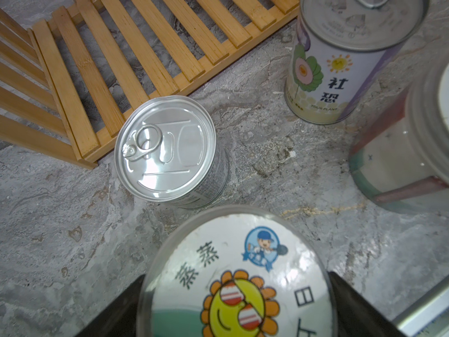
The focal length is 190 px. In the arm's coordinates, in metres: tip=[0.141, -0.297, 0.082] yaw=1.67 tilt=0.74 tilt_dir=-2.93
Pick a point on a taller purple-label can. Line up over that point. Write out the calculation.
Taller purple-label can: at (351, 34)
Where the gripper would land: (237, 279)
Error right in the picture ~ 0.070 m
Error up in the picture ~ 0.125 m
Picture right, in the arm's axes = (cos(yaw), sin(yaw)) = (cos(1.67), sin(1.67)) = (-0.099, 0.995)
Picture up, in the arm's axes = (-sin(yaw), cos(yaw)) = (-0.995, -0.099)
Move = error right * picture right + error up * picture up = 0.070 * (-0.099, 0.995) + 0.125 * (-0.995, -0.099) = (-0.131, 0.057) m
Target = tip + move = (0.141, -0.297) + (-0.131, 0.057) = (0.010, -0.240) m
Length of the move = sqrt((-0.131)**2 + 0.057**2) = 0.143 m
Lined up to begin with (within 0.02 m)? 0.143 >= 0.02, so no
